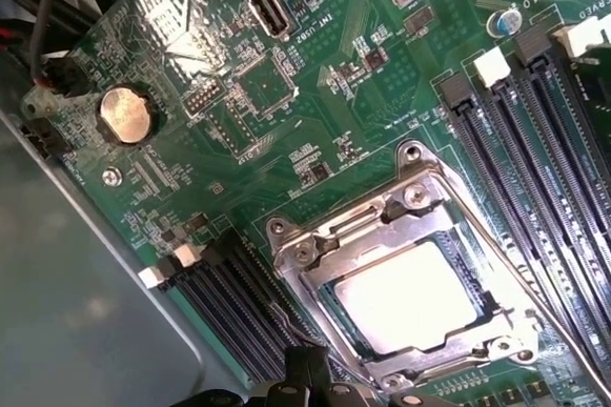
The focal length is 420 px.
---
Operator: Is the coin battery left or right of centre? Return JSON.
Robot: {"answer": "left"}
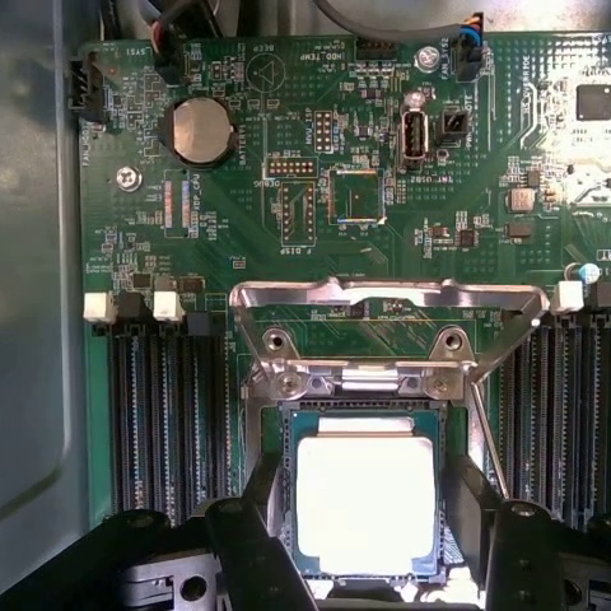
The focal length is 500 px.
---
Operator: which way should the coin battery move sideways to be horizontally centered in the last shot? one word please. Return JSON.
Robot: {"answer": "right"}
